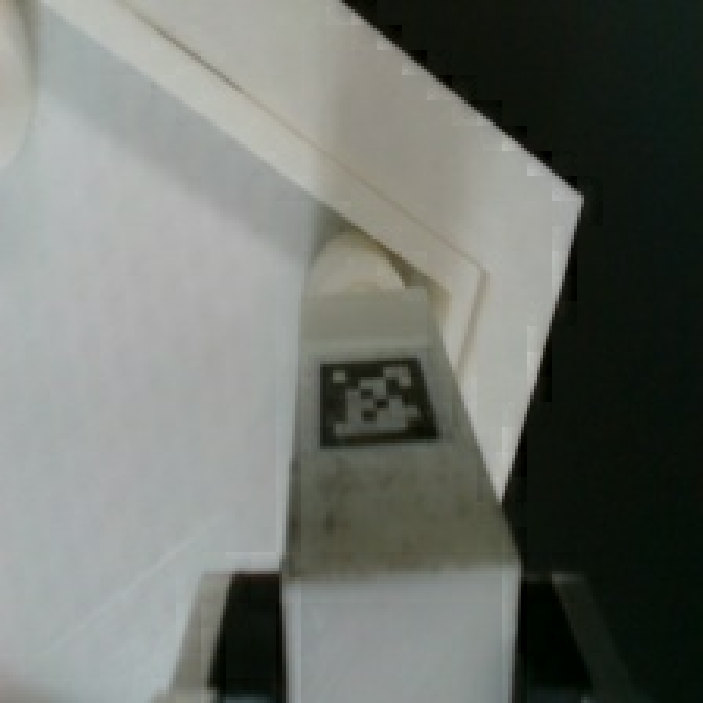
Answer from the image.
The camera depth at the spot at pixel x=230, y=214 is 148 mm.
From where the picture was taken, the spot at pixel x=86, y=519 is about 157 mm away.
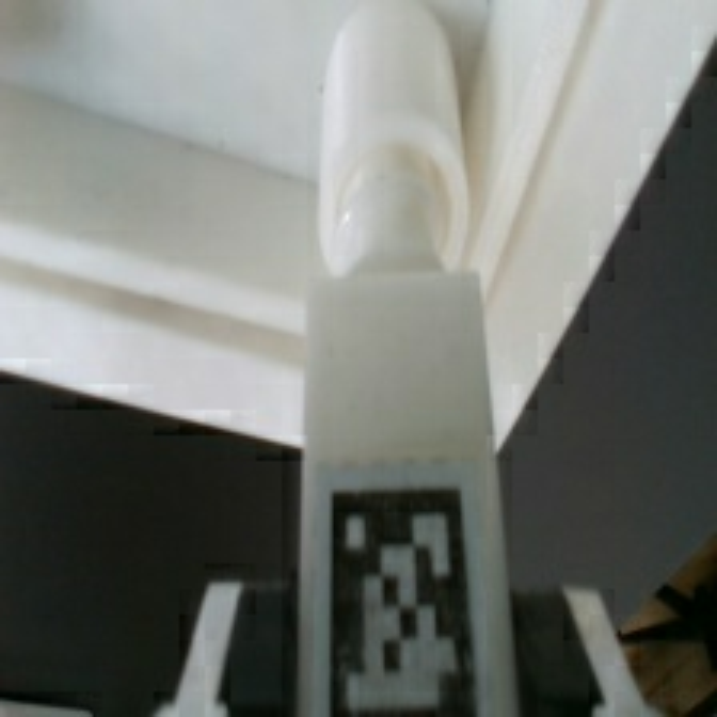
The camera depth at the spot at pixel x=321, y=46 is 122 mm.
From where the picture was taken, the spot at pixel x=568, y=433 is about 197 mm away.
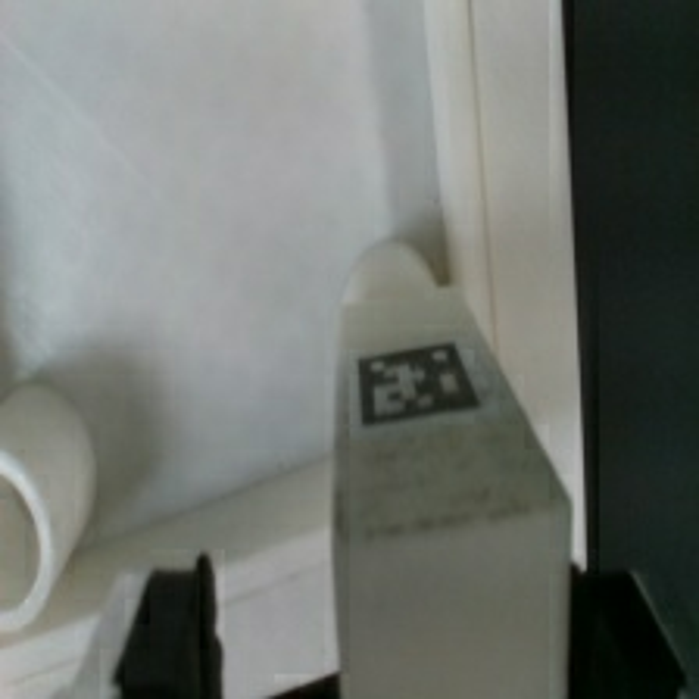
The camera depth at the spot at pixel x=438, y=666 is 69 mm.
From where the picture was taken, the spot at pixel x=469, y=54 is about 117 mm away.
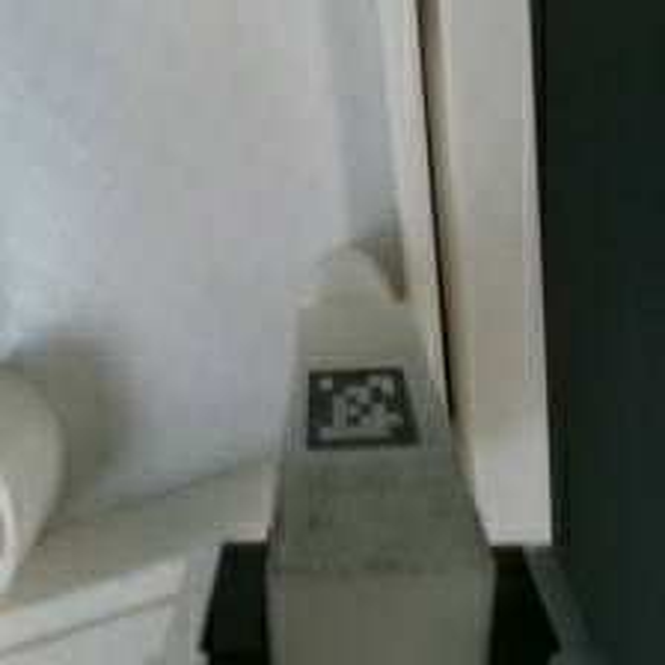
The camera depth at the spot at pixel x=325, y=31 is 133 mm.
From where the picture was taken, the spot at pixel x=114, y=544 is about 150 mm away.
